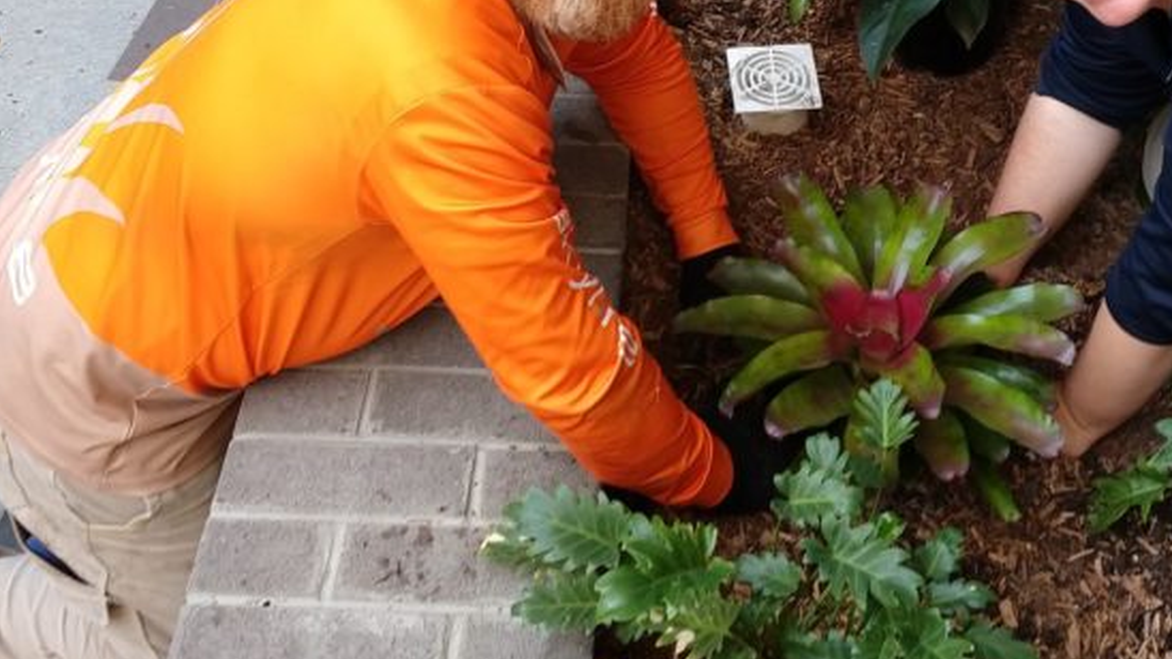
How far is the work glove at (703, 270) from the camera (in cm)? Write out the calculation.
Opposite edges: (678, 277), (744, 255)
True size ≈ 11.9 cm
Size in pixels = sqrt((744 - 678)^2 + (277 - 255)^2) = 70 px
Focal length ≈ 1400 px
Distance from the camera = focal length * true size / size in pixels = 1400 * 11.9 / 70 = 238.0 cm
